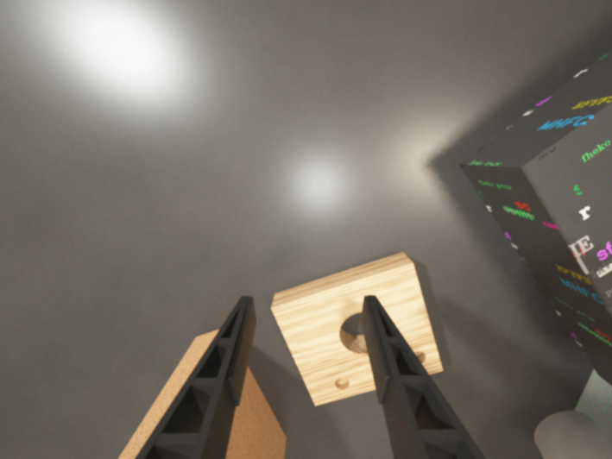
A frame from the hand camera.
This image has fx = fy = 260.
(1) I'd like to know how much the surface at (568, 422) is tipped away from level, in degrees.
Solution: 77 degrees.
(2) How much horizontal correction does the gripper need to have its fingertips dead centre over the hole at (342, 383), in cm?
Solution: 9.4 cm.
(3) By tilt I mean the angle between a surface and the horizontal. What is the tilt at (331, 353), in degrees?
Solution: 0 degrees.
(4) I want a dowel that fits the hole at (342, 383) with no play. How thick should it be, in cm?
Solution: 1.0 cm.
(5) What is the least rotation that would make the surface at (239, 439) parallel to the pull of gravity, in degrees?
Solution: 0 degrees.
